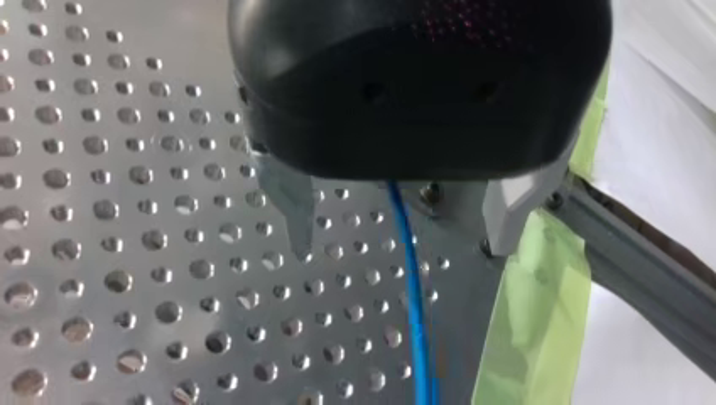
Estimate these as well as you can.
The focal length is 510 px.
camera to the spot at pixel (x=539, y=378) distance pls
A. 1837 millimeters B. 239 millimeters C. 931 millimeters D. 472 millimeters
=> B
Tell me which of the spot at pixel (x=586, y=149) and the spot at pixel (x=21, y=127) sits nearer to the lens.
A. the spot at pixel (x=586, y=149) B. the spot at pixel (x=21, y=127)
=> B
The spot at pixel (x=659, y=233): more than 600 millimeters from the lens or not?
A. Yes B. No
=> B
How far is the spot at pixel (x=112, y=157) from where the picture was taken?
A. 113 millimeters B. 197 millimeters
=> B
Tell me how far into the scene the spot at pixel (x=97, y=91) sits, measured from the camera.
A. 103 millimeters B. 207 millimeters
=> B
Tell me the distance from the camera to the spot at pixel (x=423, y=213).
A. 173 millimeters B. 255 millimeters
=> B
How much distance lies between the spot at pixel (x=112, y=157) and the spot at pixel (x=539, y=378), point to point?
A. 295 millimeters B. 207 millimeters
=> B
